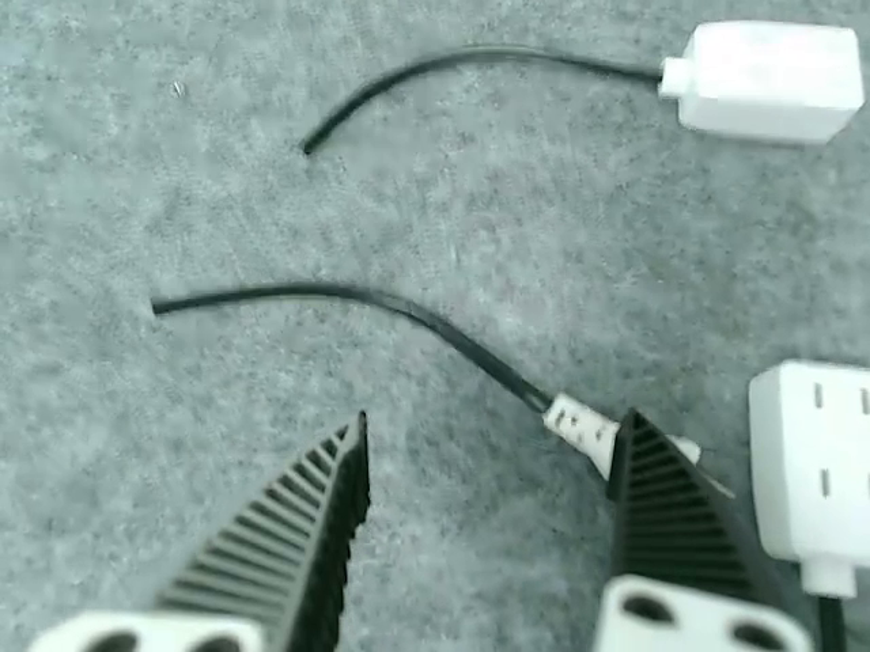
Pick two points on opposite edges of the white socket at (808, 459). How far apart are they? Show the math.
True size ~ 5.1 cm
Edge pixels: (808, 361), (808, 592)
Apparent size = 592 - 361 = 231 px
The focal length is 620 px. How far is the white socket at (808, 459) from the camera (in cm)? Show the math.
Distance = focal length * true size / apparent size = 620 * 5.1 / 231 = 13.7 cm
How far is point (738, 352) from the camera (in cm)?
16.4
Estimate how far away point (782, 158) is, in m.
0.172
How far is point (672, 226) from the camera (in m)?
0.170
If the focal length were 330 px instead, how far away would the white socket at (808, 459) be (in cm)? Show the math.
Distance = focal length * true size / apparent size = 330 * 5.1 / 231 = 7.3 cm
